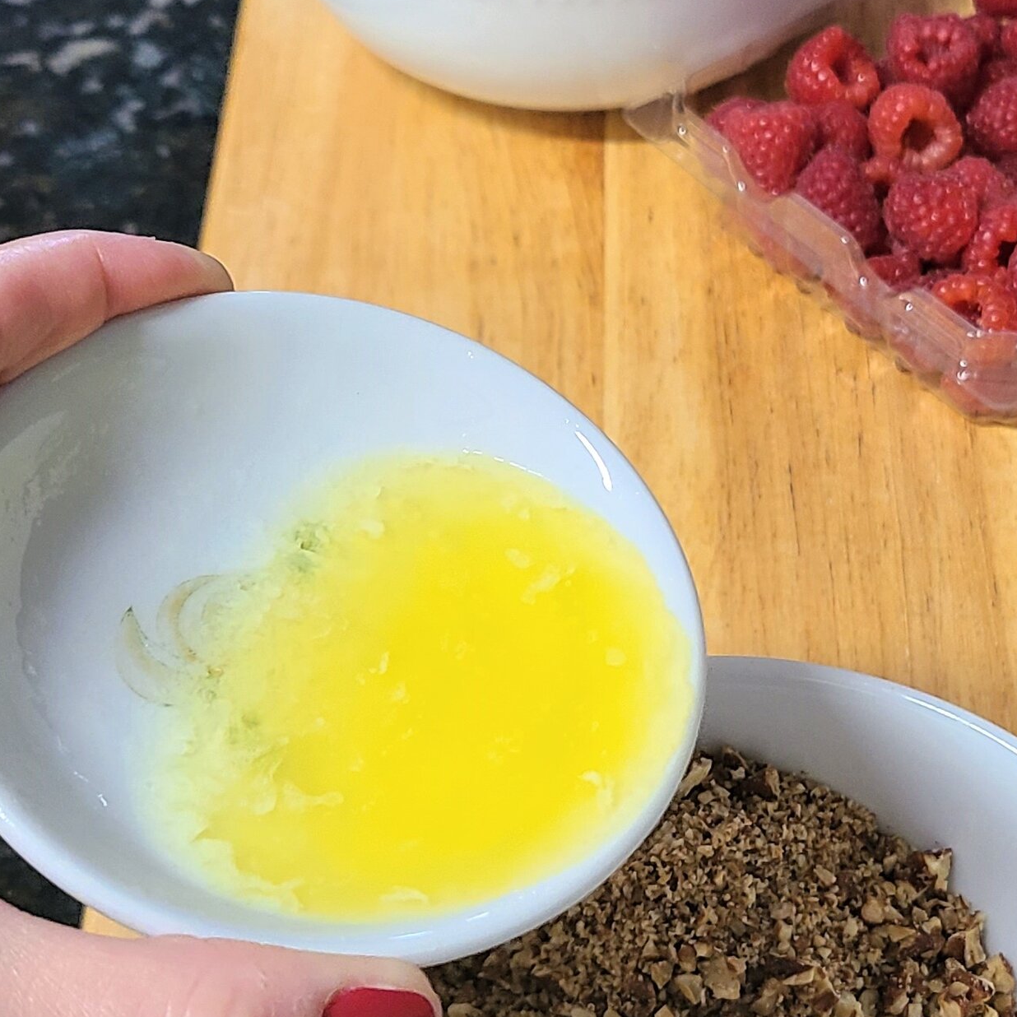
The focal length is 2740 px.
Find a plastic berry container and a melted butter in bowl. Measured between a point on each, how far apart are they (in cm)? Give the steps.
Plastic berry container: pixel (916, 310), depth ≈ 52.2 cm
Melted butter in bowl: pixel (410, 695), depth ≈ 37.4 cm
Difference in the image plane ≈ 11.1 cm
Depth difference = 52.2 - 37.4 = 14.8 cm
Total distance = √(difference in the image plane² + depth difference²) = √(11.1² + 14.8²) = 18.5 cm
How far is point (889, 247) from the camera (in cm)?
54.1
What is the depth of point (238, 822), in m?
0.365
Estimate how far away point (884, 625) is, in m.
0.507
